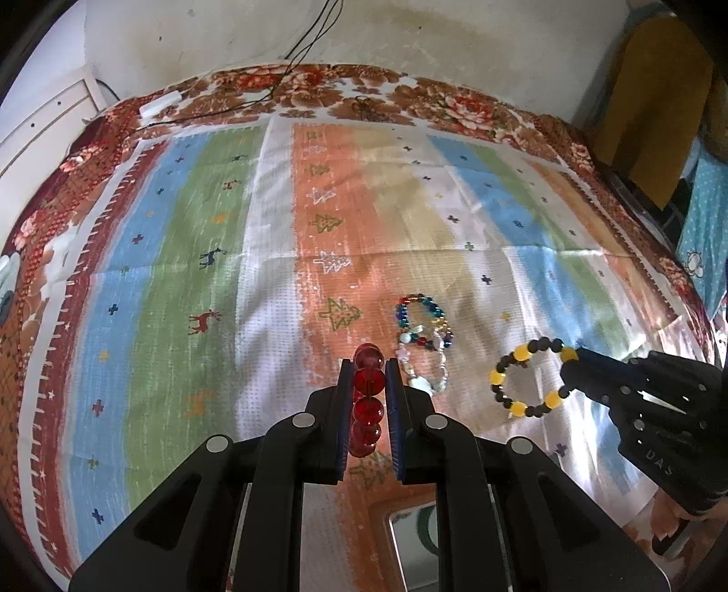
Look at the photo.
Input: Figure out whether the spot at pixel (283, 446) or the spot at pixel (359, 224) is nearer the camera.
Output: spot at pixel (283, 446)
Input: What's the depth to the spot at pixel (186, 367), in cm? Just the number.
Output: 21.3
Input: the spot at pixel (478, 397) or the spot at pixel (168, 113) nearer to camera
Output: spot at pixel (478, 397)
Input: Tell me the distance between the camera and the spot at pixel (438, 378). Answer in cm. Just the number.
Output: 25.6
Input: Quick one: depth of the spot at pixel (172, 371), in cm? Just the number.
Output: 20.7
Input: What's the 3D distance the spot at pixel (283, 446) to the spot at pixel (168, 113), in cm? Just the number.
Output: 89.7
